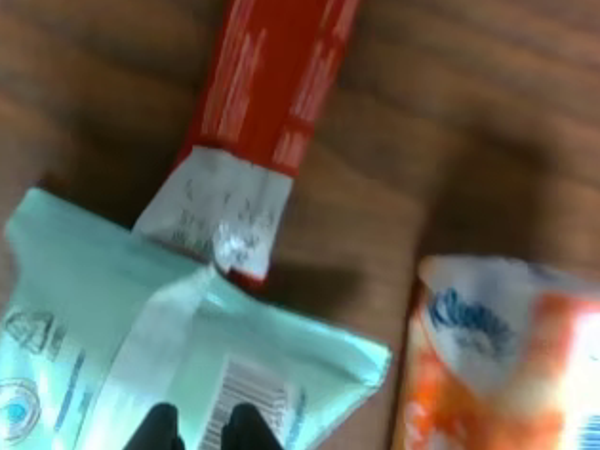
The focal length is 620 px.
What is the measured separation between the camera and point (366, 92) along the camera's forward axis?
0.153 metres

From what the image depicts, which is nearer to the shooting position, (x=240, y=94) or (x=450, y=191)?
(x=240, y=94)

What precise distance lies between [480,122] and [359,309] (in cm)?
5.5

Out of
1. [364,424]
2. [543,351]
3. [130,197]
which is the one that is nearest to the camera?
[543,351]

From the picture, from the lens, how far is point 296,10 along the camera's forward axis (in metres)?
0.135

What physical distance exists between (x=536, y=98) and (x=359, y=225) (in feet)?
0.179

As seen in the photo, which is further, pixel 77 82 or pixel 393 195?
pixel 393 195

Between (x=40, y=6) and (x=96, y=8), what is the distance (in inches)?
0.49

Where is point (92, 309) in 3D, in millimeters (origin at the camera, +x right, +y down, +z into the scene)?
(-42, 17, 120)

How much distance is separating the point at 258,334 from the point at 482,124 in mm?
77

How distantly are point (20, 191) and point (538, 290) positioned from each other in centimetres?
11.0

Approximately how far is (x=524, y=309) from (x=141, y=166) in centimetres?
8.5

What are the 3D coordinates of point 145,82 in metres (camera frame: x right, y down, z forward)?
(-0.036, -0.033, 0.140)

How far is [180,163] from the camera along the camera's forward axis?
13.4 cm

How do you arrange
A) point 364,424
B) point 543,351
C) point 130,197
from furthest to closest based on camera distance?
point 364,424 > point 130,197 > point 543,351

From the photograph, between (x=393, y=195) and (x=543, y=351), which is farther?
(x=393, y=195)

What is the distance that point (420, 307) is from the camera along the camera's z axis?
155 mm

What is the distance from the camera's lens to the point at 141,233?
130 millimetres

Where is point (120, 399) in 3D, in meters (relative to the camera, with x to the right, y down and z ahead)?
(-0.036, 0.035, 0.119)

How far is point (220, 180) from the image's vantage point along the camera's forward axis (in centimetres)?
13.1

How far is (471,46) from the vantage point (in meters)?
0.159

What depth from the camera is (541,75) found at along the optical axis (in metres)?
0.164

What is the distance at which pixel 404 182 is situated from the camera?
15.8 cm
